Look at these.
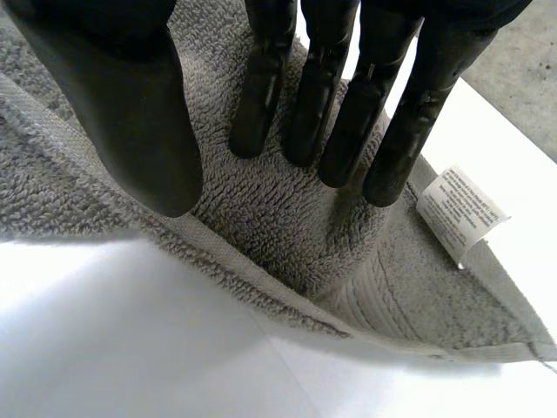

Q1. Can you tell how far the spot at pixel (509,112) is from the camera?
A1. Roughly 0.508 meters

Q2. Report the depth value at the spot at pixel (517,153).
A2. Roughly 0.463 meters

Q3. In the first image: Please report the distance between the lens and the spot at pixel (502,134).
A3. Roughly 0.474 meters

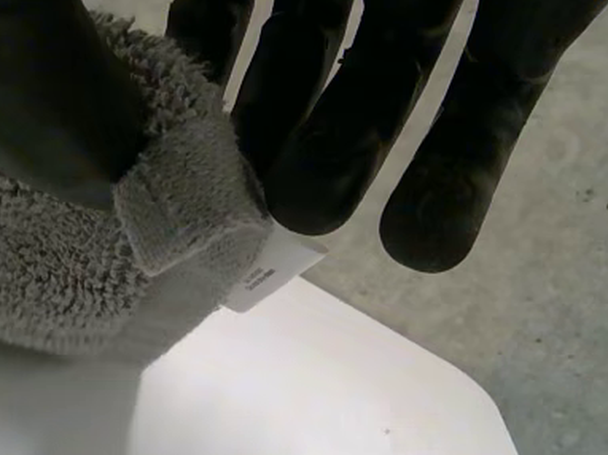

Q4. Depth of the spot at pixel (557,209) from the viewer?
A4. Roughly 0.619 meters

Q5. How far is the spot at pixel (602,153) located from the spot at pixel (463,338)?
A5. Roughly 0.215 meters

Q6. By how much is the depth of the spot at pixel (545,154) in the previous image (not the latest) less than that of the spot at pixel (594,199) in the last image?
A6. 0.128 meters

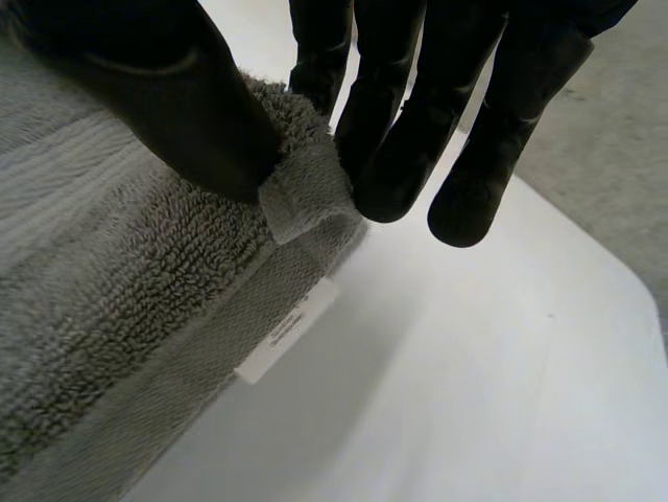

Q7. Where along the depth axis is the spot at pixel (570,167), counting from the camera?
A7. Roughly 0.499 meters

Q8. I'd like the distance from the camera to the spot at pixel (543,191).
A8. Roughly 0.527 meters

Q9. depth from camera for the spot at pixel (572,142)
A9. Roughly 0.485 meters

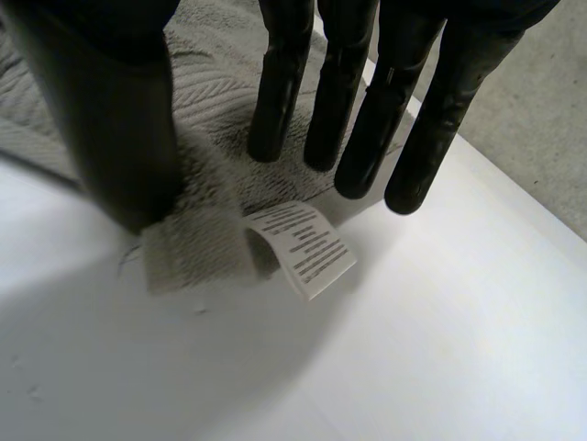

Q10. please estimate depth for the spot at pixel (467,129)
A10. Roughly 0.549 meters

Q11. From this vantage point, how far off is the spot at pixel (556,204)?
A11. Roughly 0.510 meters

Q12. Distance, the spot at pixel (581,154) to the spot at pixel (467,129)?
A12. Roughly 0.148 meters

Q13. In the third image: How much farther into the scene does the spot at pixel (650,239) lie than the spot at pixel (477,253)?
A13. Roughly 0.153 meters

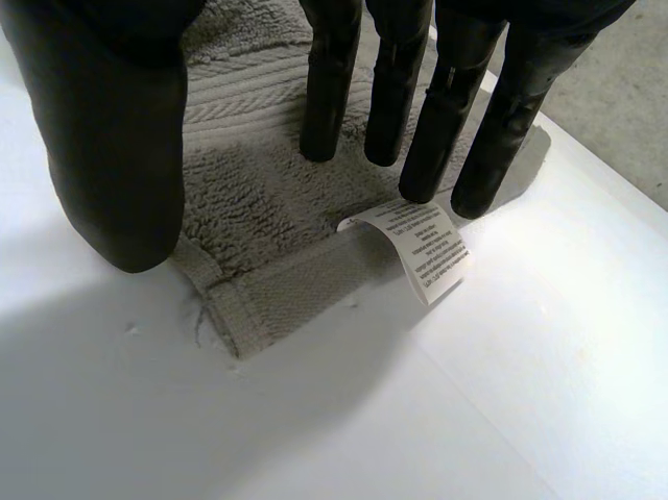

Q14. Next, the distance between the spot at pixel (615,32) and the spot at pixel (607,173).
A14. Roughly 0.172 meters

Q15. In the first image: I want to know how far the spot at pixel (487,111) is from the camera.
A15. Roughly 0.487 meters

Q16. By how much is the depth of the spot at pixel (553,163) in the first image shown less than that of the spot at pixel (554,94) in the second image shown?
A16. 0.118 meters

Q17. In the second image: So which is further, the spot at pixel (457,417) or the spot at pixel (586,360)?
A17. The spot at pixel (586,360)

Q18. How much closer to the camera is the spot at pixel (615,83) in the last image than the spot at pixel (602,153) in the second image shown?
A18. 0.099 meters

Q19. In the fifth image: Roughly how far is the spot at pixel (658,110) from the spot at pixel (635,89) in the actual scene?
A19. Roughly 0.037 meters

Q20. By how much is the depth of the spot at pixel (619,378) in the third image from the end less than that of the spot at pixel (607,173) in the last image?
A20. 0.160 meters

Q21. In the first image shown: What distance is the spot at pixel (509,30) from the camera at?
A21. Roughly 0.479 meters

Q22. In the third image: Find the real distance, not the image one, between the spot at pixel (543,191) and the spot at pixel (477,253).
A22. Roughly 0.258 meters

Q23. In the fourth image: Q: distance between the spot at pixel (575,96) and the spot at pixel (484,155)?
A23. Roughly 0.127 meters

